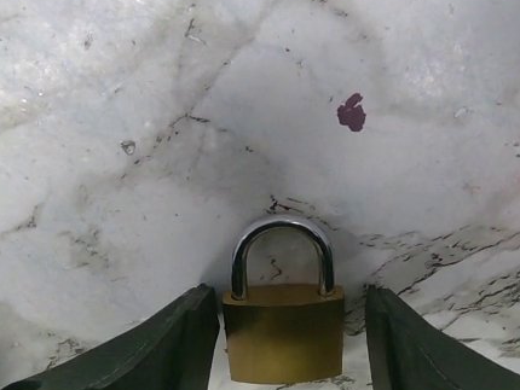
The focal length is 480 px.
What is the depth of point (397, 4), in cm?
11.3
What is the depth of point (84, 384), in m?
0.074
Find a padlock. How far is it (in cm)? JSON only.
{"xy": [284, 336], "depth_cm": 14.3}
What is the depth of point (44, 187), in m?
0.132
